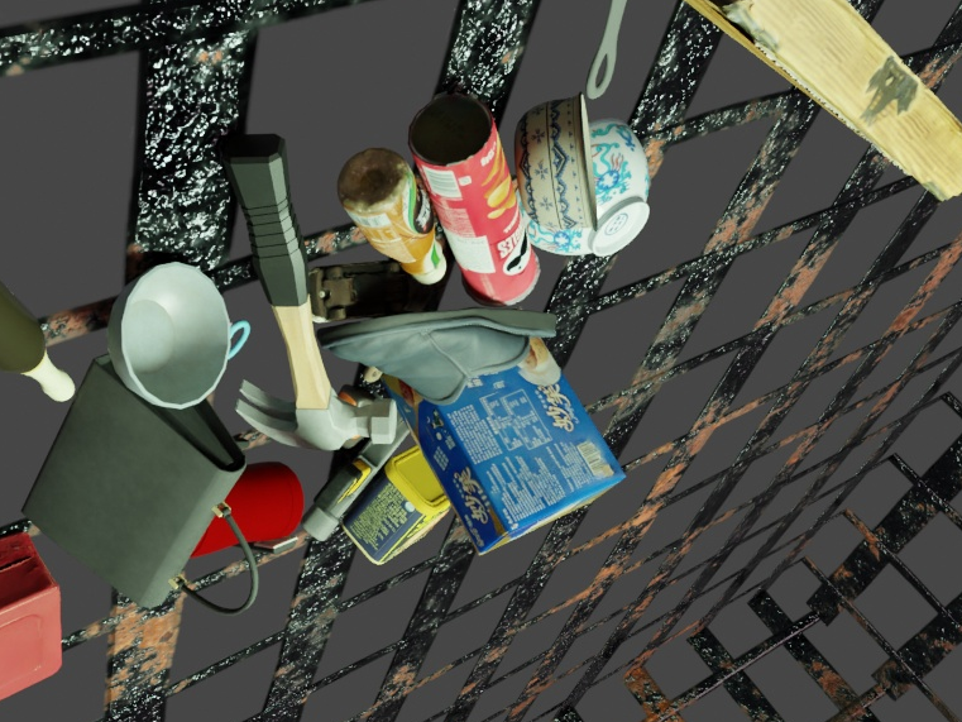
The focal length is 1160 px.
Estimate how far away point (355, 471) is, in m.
1.085
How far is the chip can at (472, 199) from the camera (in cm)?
97.2
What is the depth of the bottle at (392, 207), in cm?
94.1
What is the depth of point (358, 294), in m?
0.968
